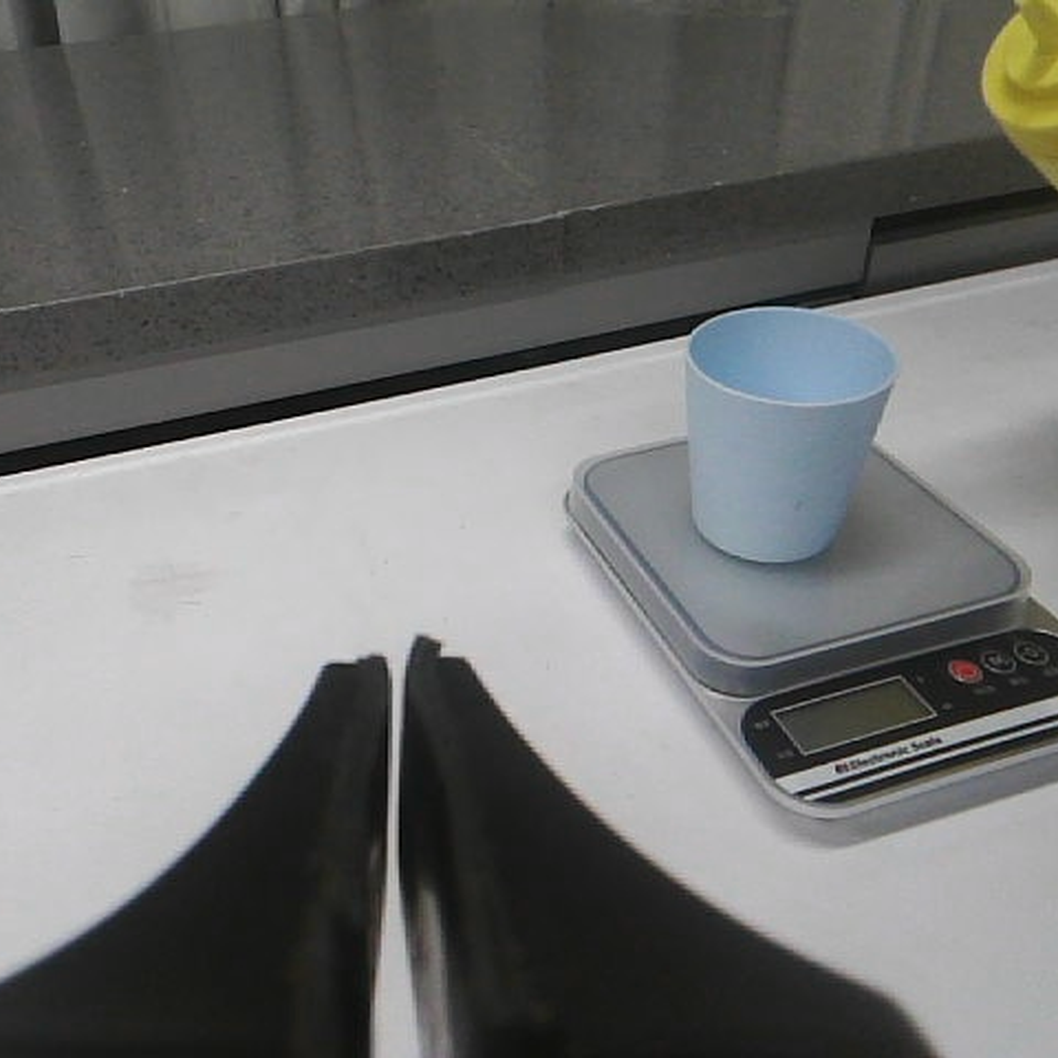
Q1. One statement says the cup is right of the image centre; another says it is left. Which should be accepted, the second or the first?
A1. the first

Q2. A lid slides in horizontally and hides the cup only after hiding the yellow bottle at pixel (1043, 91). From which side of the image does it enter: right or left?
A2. right

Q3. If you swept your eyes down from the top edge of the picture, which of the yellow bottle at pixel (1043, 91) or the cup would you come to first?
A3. the yellow bottle

